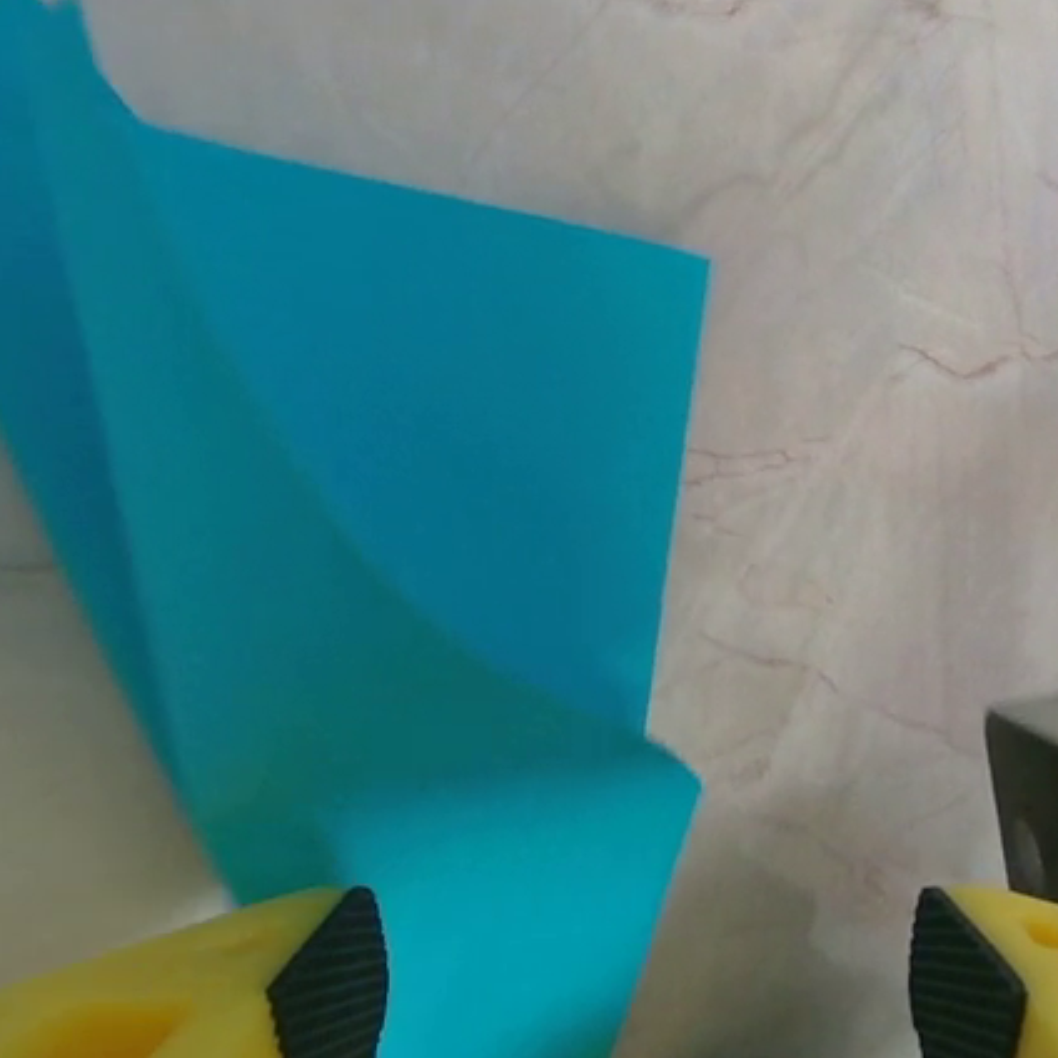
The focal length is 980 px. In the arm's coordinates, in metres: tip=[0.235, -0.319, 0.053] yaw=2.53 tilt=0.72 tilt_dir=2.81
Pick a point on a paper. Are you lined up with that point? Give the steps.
Paper: at (402, 590)
Going straight down, the gripper lands at: (482, 817)
Error right in the picture ≈ -0.008 m
Error up in the picture ≈ 0.029 m
Picture right, in the arm's axes = (cos(yaw), sin(yaw)) = (cos(2.53), sin(2.53)) = (-0.819, 0.574)
Picture up, in the arm's axes = (-sin(yaw), cos(yaw)) = (-0.574, -0.819)
Move = error right * picture right + error up * picture up = -0.008 * (-0.819, 0.574) + 0.029 * (-0.574, -0.819) = (-0.010, -0.028) m
Target = tip + move = (0.235, -0.319) + (-0.010, -0.028) = (0.225, -0.347) m
Length of the move = sqrt((-0.010)^2 + (-0.028)^2) = 0.030 m
Lined up (within 0.02 m)? 0.030 >= 0.02, so no
